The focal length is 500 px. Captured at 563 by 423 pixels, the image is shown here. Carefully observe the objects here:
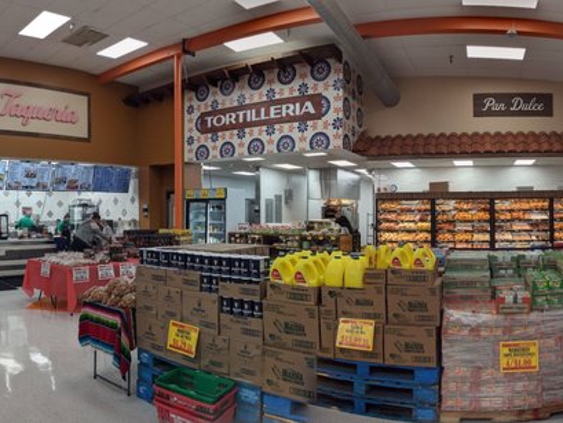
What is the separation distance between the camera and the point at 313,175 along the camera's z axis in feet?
40.6

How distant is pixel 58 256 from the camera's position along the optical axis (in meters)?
7.90

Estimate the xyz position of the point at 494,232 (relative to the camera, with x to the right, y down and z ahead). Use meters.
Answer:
(4.60, 0.45, 11.22)

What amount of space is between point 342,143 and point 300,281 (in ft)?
22.4

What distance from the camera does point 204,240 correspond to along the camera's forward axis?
38.0 ft

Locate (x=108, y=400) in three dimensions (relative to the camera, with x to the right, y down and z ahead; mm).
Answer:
(-1378, 1499, 3852)

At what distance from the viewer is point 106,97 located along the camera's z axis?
12.3m

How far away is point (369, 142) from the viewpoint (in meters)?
11.2

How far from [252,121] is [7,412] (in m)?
8.33

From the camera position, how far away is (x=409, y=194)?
11390mm

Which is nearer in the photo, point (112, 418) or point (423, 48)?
point (112, 418)

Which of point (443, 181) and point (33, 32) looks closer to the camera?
point (33, 32)

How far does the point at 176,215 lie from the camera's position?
10.8 m

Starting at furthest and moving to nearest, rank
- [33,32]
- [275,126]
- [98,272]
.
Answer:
[275,126] > [33,32] > [98,272]

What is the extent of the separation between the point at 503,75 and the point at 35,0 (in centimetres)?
940

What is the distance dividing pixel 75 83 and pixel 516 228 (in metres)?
10.6

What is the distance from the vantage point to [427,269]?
3.36m

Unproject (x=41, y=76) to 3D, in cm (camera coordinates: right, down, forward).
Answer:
(-542, -306, 1086)

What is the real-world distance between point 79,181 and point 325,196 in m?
6.20

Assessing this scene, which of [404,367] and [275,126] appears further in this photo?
[275,126]

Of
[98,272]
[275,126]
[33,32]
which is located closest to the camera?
[98,272]

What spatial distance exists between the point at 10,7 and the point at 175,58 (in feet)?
10.4

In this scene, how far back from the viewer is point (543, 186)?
481 inches
